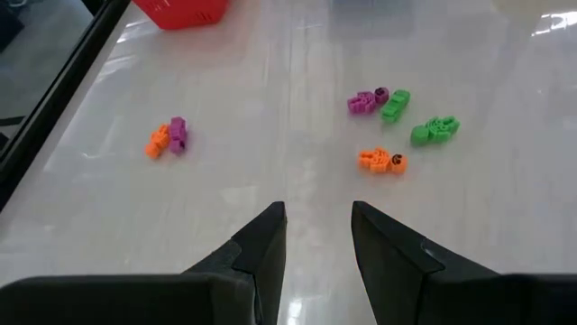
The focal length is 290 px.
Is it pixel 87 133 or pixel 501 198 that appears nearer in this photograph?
pixel 501 198

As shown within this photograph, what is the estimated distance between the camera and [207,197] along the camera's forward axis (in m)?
0.239

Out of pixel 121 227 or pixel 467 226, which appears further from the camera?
pixel 121 227

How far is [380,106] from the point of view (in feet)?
0.832

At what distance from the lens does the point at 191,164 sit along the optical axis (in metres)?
0.263

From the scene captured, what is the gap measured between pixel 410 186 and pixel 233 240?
166mm

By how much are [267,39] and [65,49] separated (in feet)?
9.090

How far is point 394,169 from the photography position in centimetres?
21.2

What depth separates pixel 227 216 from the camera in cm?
22.4

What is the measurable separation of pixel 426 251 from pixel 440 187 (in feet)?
0.499

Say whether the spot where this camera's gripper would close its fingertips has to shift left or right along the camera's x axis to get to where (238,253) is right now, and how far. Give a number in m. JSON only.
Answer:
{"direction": "left", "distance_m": 0.022}

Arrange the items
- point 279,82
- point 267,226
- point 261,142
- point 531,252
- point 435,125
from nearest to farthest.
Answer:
1. point 267,226
2. point 531,252
3. point 435,125
4. point 261,142
5. point 279,82

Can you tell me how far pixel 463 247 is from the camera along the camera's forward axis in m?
0.176

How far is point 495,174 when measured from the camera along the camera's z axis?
0.199 metres

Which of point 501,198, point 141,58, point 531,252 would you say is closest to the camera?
point 531,252

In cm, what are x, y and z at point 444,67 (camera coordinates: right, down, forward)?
(13.9, -8.9, 26.3)

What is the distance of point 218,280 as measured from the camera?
0.041 meters

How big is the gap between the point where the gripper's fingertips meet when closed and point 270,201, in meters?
0.118

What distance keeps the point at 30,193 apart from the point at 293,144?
26.5cm

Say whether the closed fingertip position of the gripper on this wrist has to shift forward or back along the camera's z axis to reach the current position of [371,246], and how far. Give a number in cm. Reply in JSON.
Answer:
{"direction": "back", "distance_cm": 2.5}

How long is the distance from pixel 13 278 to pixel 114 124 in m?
0.164

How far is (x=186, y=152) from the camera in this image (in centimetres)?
27.3

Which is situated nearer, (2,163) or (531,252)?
(531,252)

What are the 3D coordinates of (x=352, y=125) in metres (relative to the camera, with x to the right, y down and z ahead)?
(0.053, -0.034, 0.249)

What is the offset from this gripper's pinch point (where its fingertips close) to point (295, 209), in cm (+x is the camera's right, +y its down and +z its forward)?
(-0.7, 1.3, 10.6)

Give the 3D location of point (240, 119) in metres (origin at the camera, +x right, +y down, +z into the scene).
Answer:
(-0.049, -0.045, 0.282)

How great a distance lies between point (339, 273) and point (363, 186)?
0.066 meters
